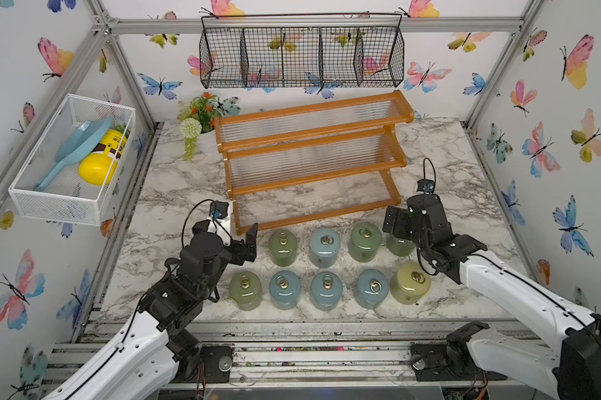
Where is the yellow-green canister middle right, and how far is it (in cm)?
(413, 280), 78.7 cm
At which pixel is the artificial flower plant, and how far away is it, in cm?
(205, 107), 105.8 cm
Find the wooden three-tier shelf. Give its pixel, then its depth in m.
(333, 159), 0.944 m
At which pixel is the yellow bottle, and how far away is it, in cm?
(99, 168), 71.2 cm
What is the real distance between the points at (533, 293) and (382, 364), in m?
0.410
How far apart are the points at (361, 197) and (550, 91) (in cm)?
60.3
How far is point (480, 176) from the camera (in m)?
1.089
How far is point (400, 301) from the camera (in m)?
0.833
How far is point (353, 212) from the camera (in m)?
0.991
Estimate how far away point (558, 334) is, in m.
0.436
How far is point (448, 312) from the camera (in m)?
0.827
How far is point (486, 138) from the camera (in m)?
1.187
